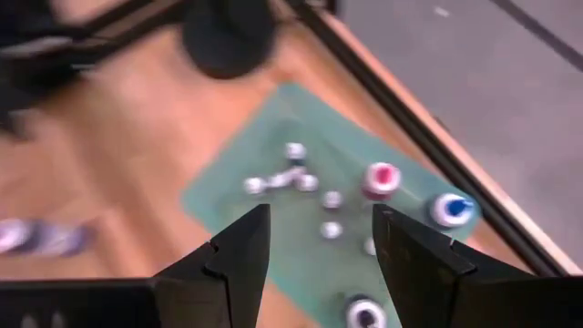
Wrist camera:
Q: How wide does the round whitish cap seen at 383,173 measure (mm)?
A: 30 millimetres.
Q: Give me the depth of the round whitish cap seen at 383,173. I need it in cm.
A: 26.8 centimetres.
